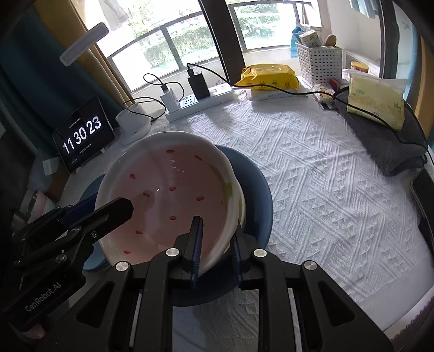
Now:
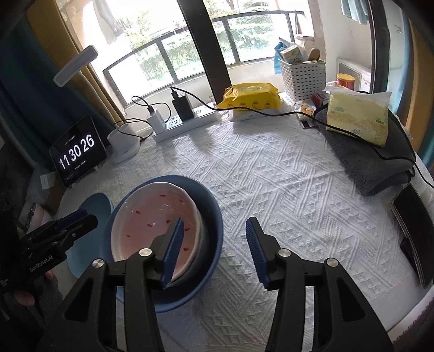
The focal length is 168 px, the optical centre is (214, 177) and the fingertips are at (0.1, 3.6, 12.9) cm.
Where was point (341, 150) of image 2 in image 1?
[362, 131]
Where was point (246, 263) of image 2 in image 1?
[280, 241]
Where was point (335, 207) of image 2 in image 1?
[361, 184]
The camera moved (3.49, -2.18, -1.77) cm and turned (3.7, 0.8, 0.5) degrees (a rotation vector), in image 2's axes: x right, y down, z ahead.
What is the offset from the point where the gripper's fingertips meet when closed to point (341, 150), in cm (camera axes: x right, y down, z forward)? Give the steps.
In image 1: (362, 131)
Lens distortion: too large to triangulate
Depth ≈ 21.7 cm
Right of the camera ≈ 21.2 cm
Down from the camera ≈ -4.5 cm
From the fingertips = (right, down, depth) - fingertips = (21.2, -4.5, 21.7) - (0.1, 3.6, 12.9) = (21.1, -8.1, 8.8) cm
Would closing now pinch that exact spot? no
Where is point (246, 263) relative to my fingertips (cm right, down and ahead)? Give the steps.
In image 1: (280, 241)
Lens distortion: too large to triangulate
Depth ≈ 18.7 cm
Right of the camera ≈ 4.0 cm
Down from the camera ≈ 10.8 cm
From the fingertips = (right, down, depth) - fingertips = (4.0, 10.8, 18.7) - (0.1, 3.6, 12.9) = (3.9, 7.2, 5.8) cm
Would closing now pinch that exact spot? no
